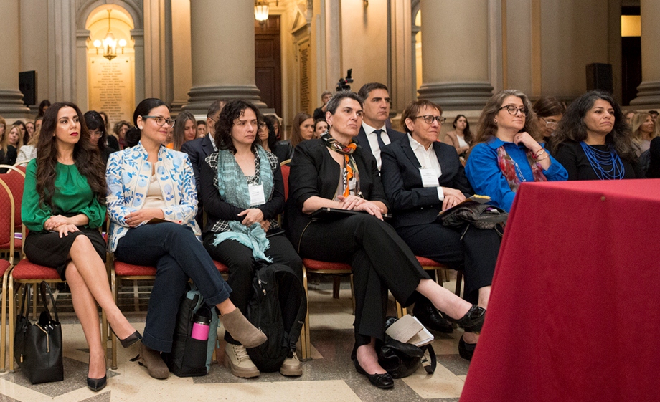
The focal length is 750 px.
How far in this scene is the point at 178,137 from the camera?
21.2 feet

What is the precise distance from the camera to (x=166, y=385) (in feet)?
12.2

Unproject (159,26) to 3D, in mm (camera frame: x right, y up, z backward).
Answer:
(-3483, 3578, -15406)

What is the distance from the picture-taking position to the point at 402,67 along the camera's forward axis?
46.6 ft

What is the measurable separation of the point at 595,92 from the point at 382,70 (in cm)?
900

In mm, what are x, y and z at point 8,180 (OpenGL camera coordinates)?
(-1924, 120, -4516)

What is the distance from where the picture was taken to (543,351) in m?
2.19

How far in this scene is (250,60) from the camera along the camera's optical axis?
813 centimetres

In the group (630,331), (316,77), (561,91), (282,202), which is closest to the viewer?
(630,331)

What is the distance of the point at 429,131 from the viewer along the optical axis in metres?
4.62

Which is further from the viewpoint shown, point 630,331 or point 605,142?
point 605,142

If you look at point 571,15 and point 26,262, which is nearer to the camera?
point 26,262

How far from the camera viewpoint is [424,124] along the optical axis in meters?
4.63

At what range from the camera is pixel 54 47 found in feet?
50.0

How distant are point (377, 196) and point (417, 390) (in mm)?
1327

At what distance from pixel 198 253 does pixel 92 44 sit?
14.6 m

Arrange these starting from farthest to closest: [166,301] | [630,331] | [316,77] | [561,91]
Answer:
[316,77] → [561,91] → [166,301] → [630,331]

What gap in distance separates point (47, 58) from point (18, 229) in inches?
422

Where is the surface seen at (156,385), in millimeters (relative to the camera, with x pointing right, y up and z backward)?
(-850, -905, -3699)

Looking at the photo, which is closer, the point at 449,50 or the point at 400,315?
the point at 400,315

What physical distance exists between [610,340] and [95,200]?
3.01 m

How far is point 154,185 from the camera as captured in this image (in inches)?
169

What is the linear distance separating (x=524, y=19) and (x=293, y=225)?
31.8 ft
